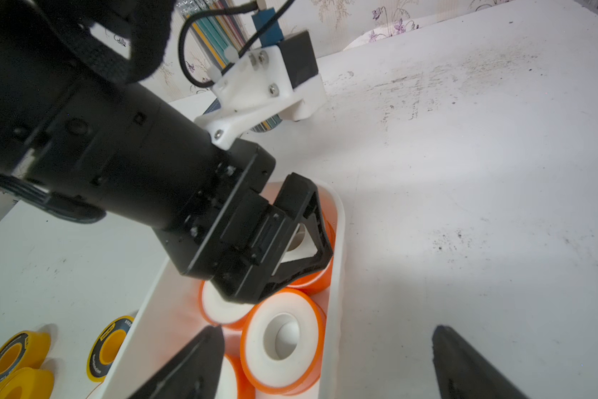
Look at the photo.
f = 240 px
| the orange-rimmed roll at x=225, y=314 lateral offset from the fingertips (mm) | left by 87 |
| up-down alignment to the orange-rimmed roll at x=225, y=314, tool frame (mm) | down by 91 |
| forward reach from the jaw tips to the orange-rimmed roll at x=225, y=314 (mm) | 86 |
